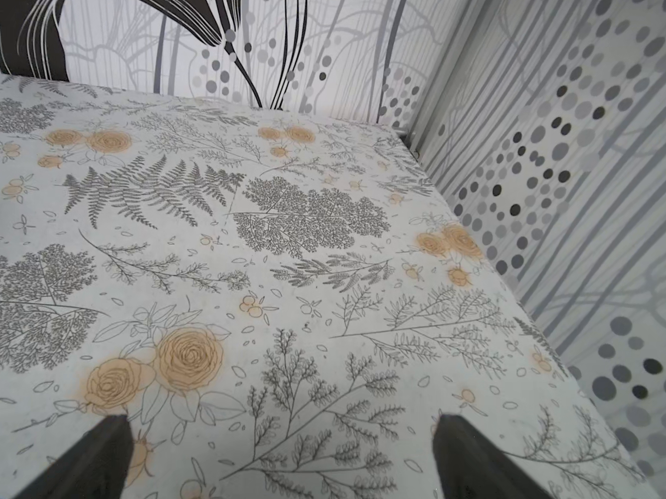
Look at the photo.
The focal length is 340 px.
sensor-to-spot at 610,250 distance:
328 millimetres
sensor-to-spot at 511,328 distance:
295 millimetres
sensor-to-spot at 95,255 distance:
216 millimetres
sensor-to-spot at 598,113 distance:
337 millimetres
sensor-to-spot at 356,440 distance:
194 millimetres
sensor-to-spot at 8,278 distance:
186 millimetres
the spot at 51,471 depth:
64 millimetres
